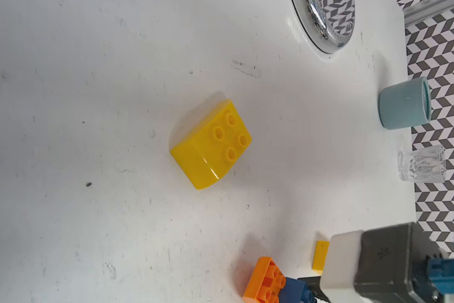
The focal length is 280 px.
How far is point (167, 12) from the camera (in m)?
0.191
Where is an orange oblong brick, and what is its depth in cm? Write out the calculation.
Location: (267, 279)
Endpoints: (246, 288), (279, 292)
Apparent span = √((279 − 246)² + (292 − 288)²) = 33 px
Physical span ≈ 2.7 cm
Distance from the camera = focal length × physical span / apparent span = 280 × 2.7 / 33 = 22.9 cm
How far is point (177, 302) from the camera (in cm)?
18.5
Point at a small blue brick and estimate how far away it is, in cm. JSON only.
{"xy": [297, 300], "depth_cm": 22.1}
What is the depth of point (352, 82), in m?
0.426
